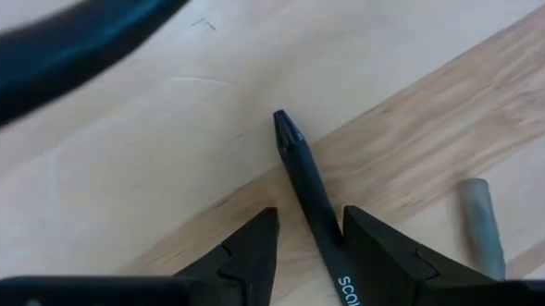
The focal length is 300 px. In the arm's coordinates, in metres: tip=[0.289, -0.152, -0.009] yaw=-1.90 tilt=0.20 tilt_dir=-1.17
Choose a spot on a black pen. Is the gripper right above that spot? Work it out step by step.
Black pen: pixel (293, 147)
Where the gripper would land: (312, 221)
Gap right in the picture ~ -0.007 m
Gap up in the picture ~ 0.028 m
Picture right, in the arm's axes = (cos(yaw), sin(yaw)) = (cos(-1.90), sin(-1.90)) = (-0.323, -0.946)
Picture up, in the arm's axes = (-sin(yaw), cos(yaw)) = (0.946, -0.323)
Move = gap right * picture right + gap up * picture up = -0.007 * (-0.323, -0.946) + 0.028 * (0.946, -0.323) = (0.029, -0.002) m
Goal = tip + move = (0.289, -0.152) + (0.029, -0.002) = (0.318, -0.154) m
Length of the move = sqrt(0.029**2 + (-0.002)**2) = 0.029 m
Lined up (within 0.02 m)? 0.029 >= 0.02, so no
